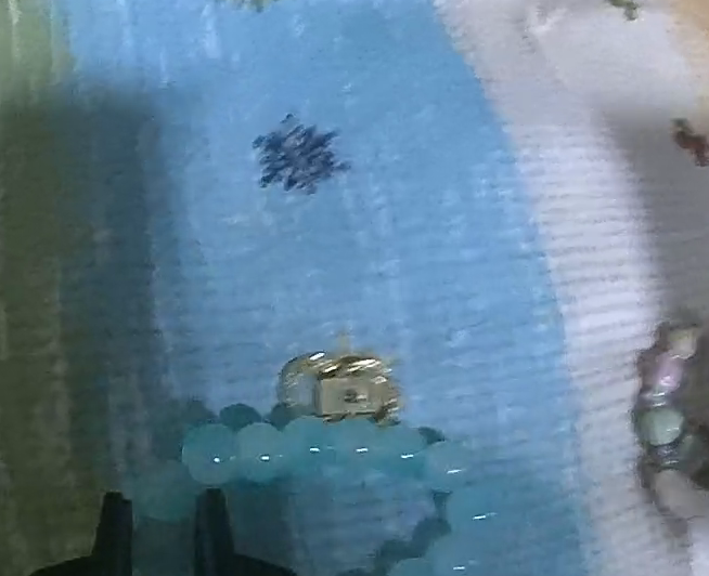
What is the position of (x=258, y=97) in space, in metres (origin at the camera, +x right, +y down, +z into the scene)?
(-0.022, -0.048, 0.163)

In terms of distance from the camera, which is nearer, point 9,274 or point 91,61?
point 9,274

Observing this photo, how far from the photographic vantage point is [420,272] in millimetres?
158

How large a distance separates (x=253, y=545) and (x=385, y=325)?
0.185 ft

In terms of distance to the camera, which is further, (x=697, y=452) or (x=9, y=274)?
(x=697, y=452)

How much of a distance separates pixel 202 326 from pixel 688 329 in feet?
0.45

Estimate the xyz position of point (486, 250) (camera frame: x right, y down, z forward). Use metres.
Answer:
(0.033, -0.010, 0.166)

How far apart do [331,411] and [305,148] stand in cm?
6.4

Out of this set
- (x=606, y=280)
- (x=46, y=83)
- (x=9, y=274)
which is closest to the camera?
(x=9, y=274)

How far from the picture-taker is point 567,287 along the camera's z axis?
0.556ft

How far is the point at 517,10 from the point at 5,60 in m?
0.16

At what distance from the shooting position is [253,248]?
14.8cm

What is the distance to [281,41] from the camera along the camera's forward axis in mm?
173

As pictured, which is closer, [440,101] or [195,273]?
[195,273]

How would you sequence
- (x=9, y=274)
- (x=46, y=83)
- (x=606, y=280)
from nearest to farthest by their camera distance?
(x=9, y=274), (x=46, y=83), (x=606, y=280)

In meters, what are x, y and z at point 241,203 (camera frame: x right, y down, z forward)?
(-0.026, -0.020, 0.151)

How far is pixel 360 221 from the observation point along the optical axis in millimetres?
158

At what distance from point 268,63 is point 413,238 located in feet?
0.19

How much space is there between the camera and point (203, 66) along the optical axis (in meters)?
0.16

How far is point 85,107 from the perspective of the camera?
149 mm

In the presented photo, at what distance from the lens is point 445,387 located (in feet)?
0.49

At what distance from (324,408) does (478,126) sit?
9.0 cm

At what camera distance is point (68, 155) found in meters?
0.14
